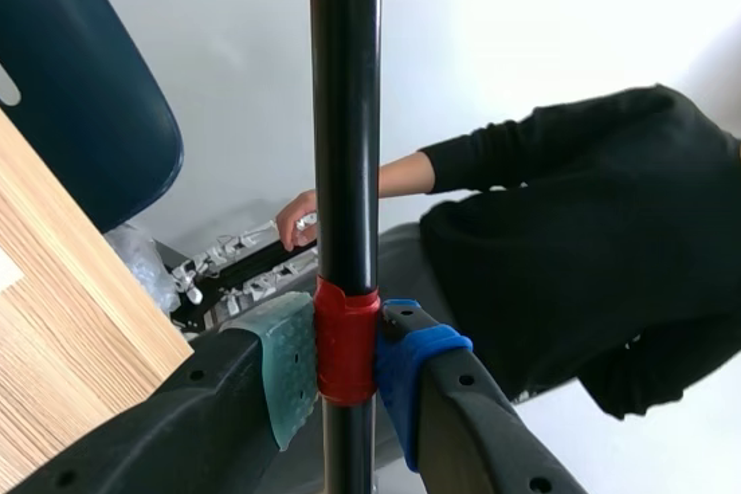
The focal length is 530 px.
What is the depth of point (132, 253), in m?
1.70
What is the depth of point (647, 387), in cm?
80.0
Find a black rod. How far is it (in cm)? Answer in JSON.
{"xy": [345, 146], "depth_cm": 10.2}
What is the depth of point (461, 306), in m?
0.81
